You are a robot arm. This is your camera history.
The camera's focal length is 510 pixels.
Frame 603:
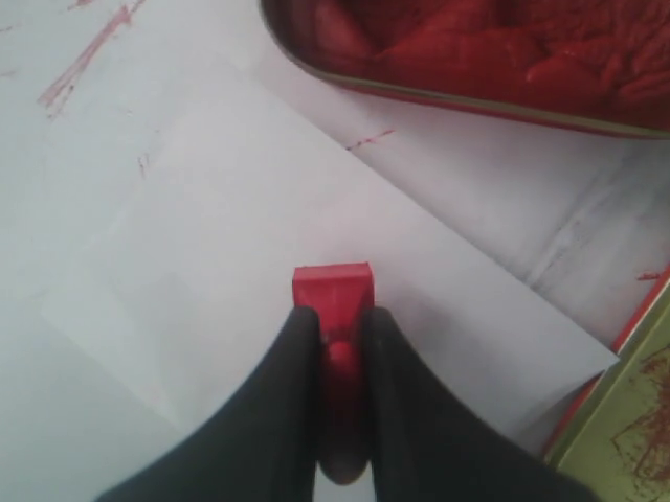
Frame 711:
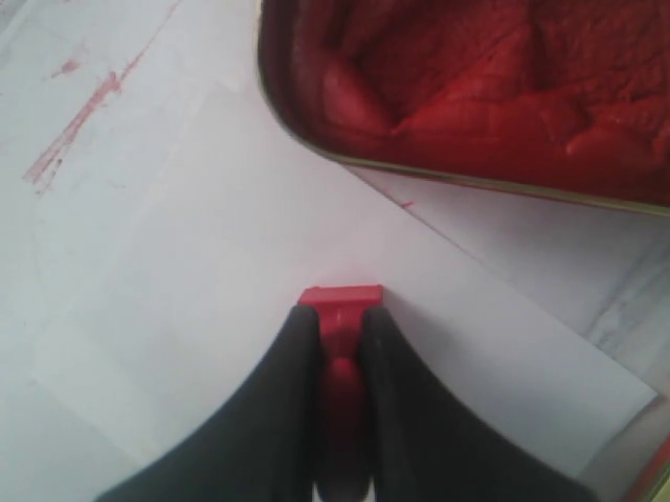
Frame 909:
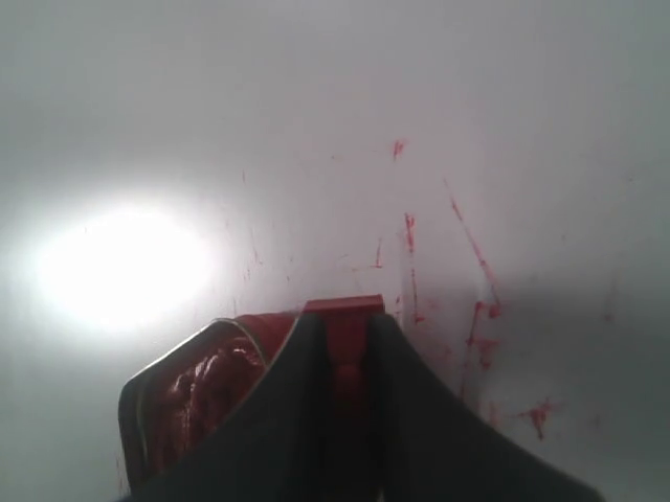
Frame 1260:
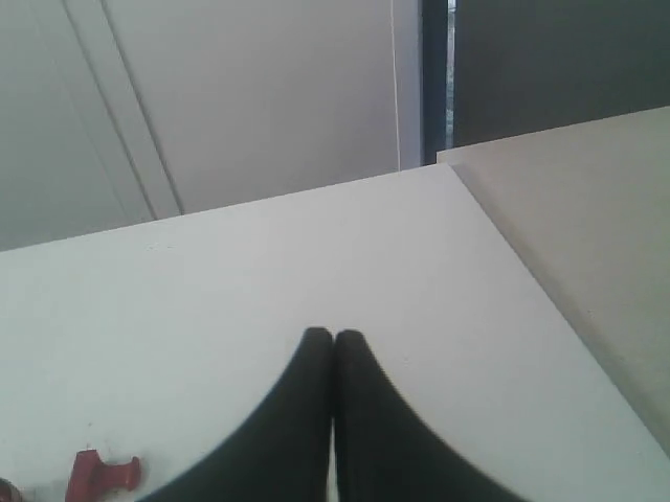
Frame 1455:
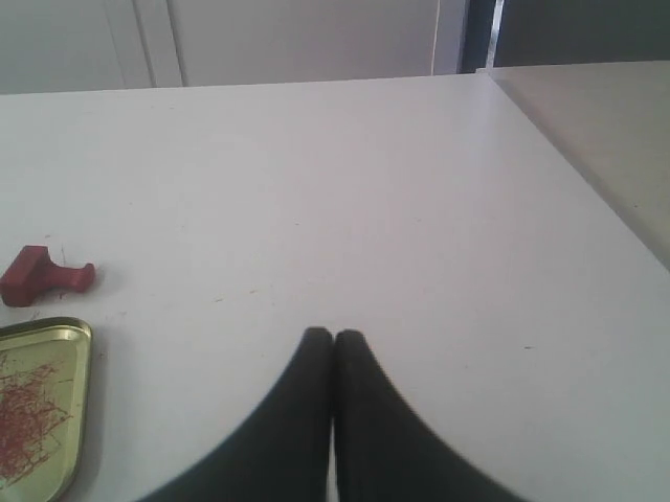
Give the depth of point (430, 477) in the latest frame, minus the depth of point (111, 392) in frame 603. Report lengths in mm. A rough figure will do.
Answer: -123 millimetres
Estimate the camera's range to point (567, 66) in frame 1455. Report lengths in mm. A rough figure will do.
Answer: About 745 millimetres
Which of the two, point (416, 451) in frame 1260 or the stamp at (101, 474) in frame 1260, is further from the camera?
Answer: The stamp at (101, 474) in frame 1260
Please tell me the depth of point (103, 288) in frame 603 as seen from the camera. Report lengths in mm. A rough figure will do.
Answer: About 180 millimetres
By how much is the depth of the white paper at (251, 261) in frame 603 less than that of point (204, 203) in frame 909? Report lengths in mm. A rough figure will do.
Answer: 67 millimetres
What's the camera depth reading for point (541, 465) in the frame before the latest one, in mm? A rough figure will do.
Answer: About 414 millimetres
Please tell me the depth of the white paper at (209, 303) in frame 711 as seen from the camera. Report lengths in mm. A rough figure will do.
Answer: About 131 millimetres
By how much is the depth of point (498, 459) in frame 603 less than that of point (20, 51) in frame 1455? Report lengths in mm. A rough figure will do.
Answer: 794 millimetres
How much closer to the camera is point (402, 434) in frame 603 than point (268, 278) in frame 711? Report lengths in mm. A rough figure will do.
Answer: 59 millimetres
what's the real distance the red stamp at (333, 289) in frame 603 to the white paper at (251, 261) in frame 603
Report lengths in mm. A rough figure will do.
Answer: About 65 millimetres
